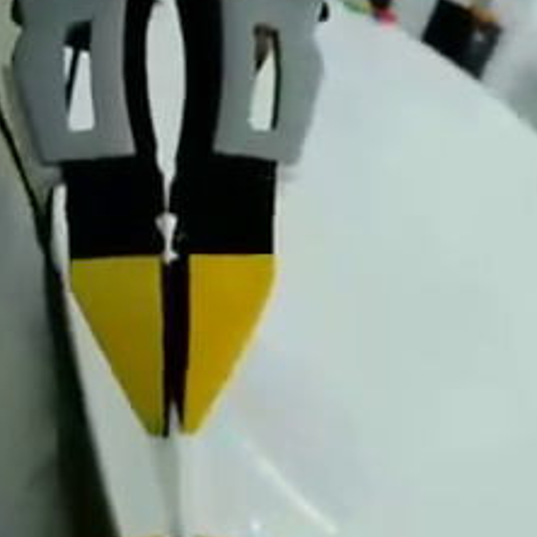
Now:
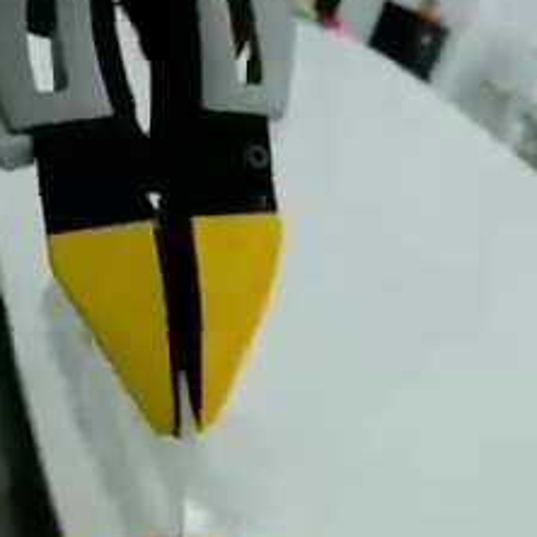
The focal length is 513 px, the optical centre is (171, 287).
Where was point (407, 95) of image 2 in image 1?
[458, 93]
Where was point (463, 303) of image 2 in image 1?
[505, 303]
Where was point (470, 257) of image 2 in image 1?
[515, 258]
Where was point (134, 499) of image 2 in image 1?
[178, 474]
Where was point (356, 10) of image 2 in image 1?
[409, 5]
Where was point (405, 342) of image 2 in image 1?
[448, 337]
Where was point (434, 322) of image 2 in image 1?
[477, 320]
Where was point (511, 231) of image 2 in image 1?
out of view
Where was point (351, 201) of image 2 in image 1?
[401, 196]
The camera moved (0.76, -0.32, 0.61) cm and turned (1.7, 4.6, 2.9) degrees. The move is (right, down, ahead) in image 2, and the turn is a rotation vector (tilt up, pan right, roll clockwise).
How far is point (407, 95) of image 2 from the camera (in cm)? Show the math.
Same point in image 1: (458, 93)
Lens distortion: too large to triangulate
Depth ≈ 103.9 cm
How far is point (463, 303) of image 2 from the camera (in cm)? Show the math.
Same point in image 1: (505, 303)
Lens distortion: too large to triangulate
Depth ≈ 46.4 cm
